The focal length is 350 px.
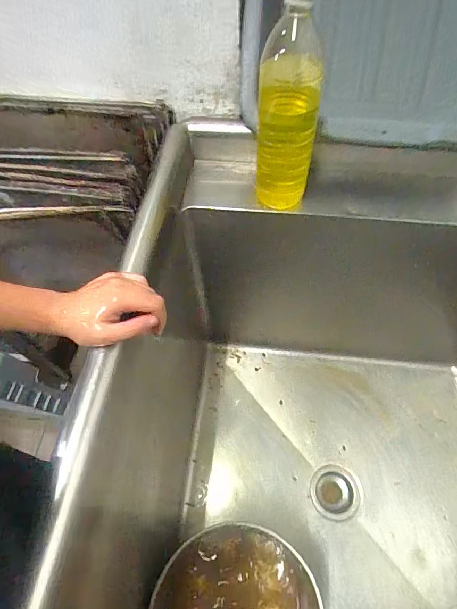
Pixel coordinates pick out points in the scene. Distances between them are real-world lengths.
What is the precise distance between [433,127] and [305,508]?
797mm

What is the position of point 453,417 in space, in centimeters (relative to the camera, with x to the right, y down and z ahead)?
(57.6, 29.1, 87.2)

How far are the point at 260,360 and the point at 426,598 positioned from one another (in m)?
0.628

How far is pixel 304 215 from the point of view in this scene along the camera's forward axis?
0.571 m

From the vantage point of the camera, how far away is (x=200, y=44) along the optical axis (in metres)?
0.526

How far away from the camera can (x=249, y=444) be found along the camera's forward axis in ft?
2.880

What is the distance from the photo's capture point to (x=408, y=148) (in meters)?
0.548

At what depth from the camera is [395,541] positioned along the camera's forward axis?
0.763 meters

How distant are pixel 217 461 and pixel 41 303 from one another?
650 mm

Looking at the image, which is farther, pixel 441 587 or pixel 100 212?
pixel 441 587

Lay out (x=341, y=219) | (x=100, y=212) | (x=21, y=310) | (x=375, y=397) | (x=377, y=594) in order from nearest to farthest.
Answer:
(x=21, y=310)
(x=100, y=212)
(x=341, y=219)
(x=377, y=594)
(x=375, y=397)

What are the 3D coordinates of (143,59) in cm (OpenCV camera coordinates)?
(-14.3, -41.1, 60.5)

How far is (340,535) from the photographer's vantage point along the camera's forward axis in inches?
30.11

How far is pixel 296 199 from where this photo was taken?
0.558m

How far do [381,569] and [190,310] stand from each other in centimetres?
72.2

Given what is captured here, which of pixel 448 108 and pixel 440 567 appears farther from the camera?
pixel 440 567

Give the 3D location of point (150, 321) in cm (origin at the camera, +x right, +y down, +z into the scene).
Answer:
(-8.4, 1.9, 38.0)

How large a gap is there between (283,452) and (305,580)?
0.256 metres

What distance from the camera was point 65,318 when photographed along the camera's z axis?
36.5cm

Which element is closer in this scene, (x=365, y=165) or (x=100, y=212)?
(x=100, y=212)

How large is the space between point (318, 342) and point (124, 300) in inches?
27.17

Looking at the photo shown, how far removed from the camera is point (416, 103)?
496 mm

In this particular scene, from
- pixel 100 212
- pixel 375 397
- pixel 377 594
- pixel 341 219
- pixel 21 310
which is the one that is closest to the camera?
pixel 21 310
